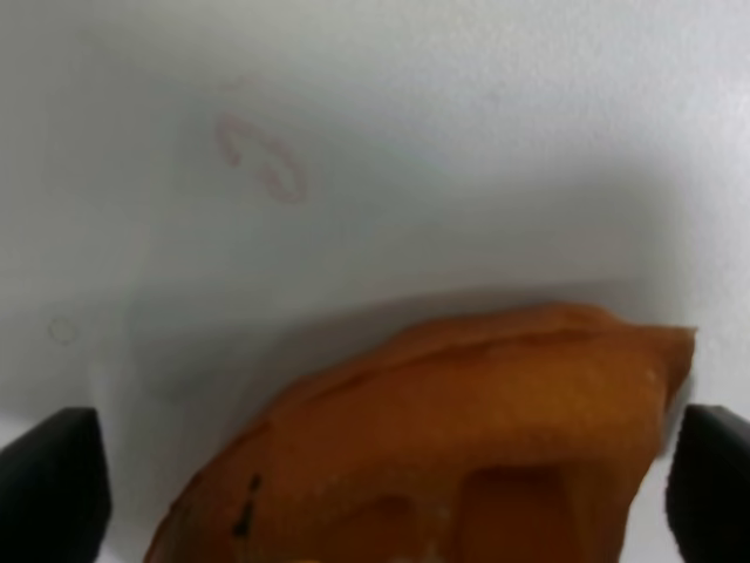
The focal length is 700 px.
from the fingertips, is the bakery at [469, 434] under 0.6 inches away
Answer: no
